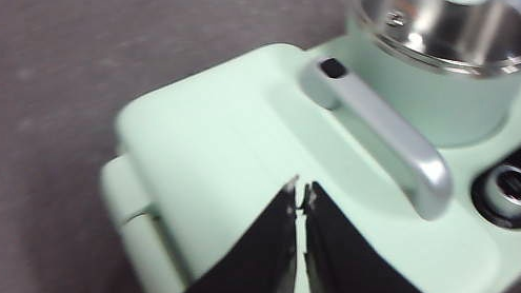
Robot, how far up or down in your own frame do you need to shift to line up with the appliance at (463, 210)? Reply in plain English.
The up/down offset of the appliance at (463, 210) from the tool axis, in the tool frame, is 116 millimeters down.
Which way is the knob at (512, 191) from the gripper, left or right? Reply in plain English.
For alignment with the knob at (512, 191), the direction of travel is right.
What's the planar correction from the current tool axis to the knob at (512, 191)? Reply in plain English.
Aligning the claw with the knob at (512, 191) in the gripper's frame takes 148 millimeters right and 120 millimeters down.
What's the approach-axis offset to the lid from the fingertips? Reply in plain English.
The fingertips would draw level with the lid after a forward move of 254 millimeters.
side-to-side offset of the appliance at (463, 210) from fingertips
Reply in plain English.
To be in line with the appliance at (463, 210), the fingertips should slide 105 millimeters right.
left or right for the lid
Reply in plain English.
The lateral correction needed for the lid is to the right.
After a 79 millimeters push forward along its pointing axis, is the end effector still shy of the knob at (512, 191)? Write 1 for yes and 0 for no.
1
